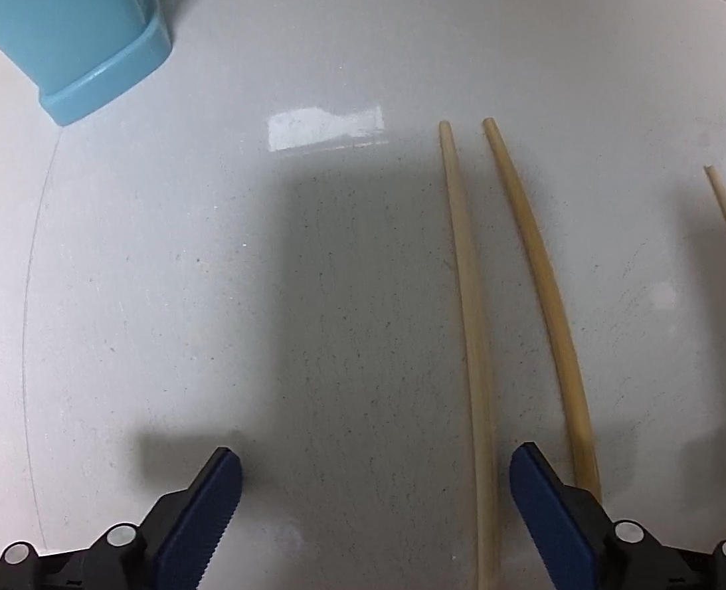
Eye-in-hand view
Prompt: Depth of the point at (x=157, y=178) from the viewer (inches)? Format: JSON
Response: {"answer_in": 5.4}

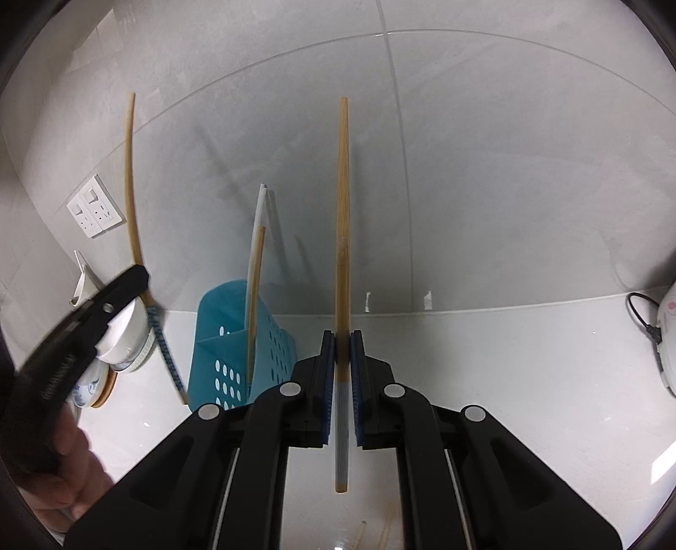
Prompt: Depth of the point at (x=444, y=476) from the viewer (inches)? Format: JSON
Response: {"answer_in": 1.7}

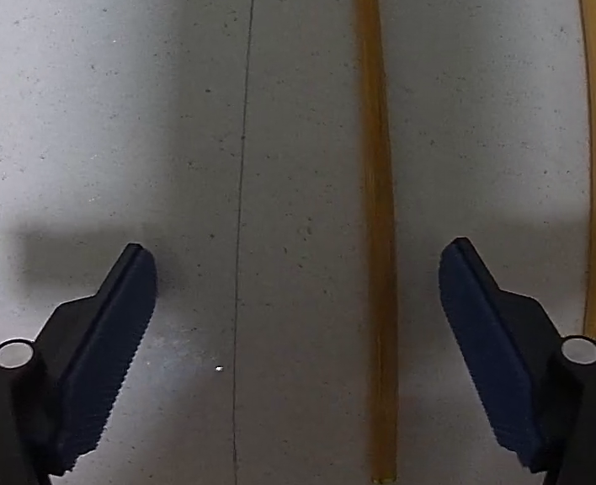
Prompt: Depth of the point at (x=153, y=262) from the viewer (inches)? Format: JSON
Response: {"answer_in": 4.3}

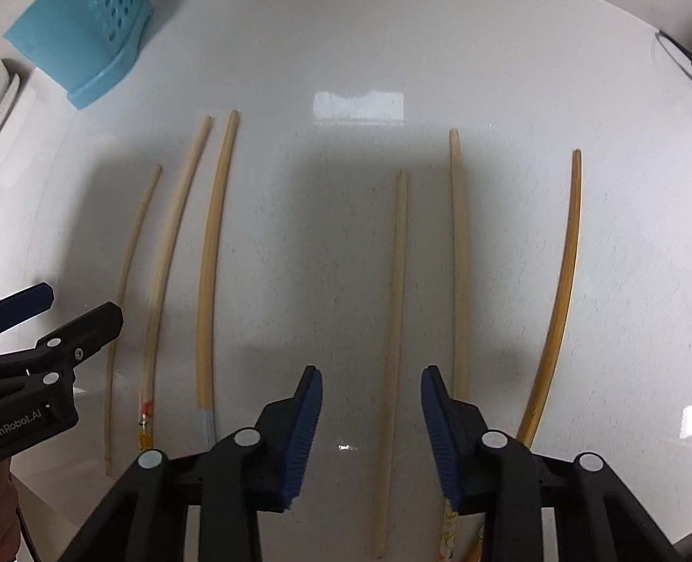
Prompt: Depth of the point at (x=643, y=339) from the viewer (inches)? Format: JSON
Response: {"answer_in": 4.8}

